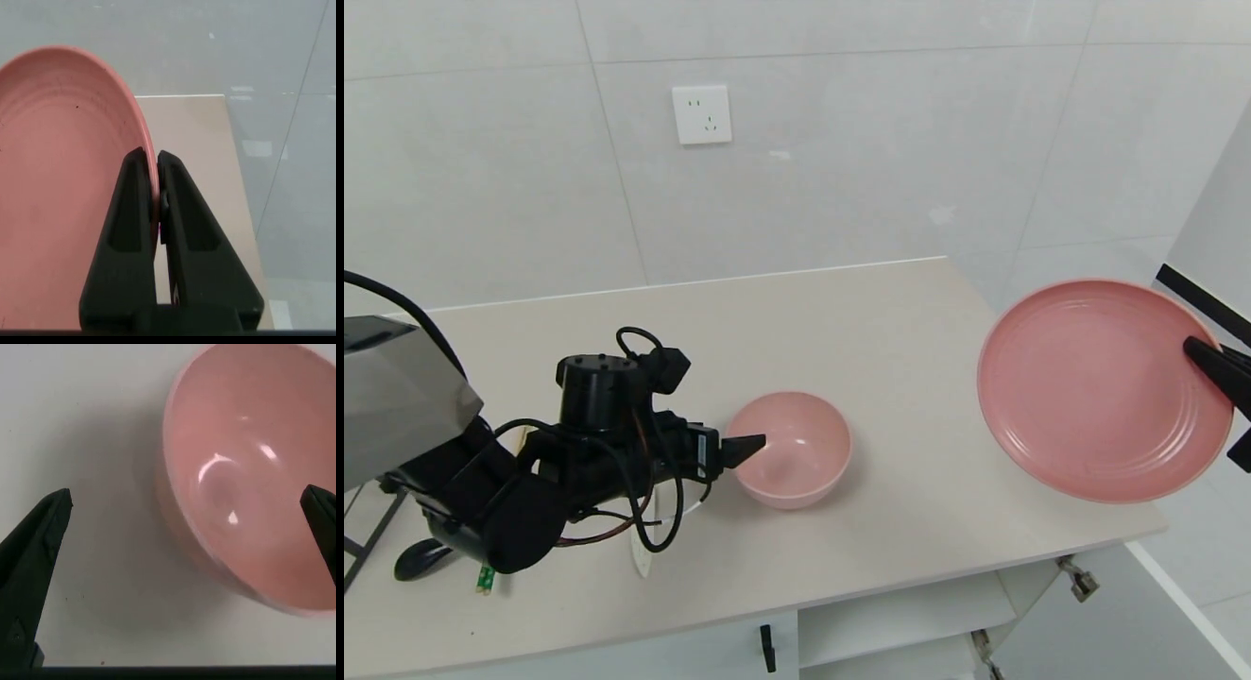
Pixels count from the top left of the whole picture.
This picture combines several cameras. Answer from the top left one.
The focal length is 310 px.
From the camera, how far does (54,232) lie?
0.506ft

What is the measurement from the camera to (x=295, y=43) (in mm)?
643

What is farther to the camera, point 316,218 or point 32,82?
point 316,218

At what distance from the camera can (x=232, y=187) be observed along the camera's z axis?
1.608 ft

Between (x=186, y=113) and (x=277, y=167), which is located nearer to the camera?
(x=186, y=113)

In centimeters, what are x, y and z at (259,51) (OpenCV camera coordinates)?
(18.7, -24.1, 65.6)

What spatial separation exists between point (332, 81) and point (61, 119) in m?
0.696

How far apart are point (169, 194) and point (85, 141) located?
2.80 inches

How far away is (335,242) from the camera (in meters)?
1.097

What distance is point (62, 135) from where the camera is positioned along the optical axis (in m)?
0.157

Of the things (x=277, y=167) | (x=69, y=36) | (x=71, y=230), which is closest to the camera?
(x=71, y=230)

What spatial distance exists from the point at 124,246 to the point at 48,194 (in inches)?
3.85

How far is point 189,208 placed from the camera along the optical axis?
0.092m

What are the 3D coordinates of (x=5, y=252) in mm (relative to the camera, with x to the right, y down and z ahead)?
(-93, 48, 163)

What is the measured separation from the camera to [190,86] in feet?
2.334

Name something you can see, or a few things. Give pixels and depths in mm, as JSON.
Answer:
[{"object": "plate", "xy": [32, 187], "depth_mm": 164}]

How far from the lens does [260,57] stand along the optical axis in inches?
26.13

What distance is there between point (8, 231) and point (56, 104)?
0.078m
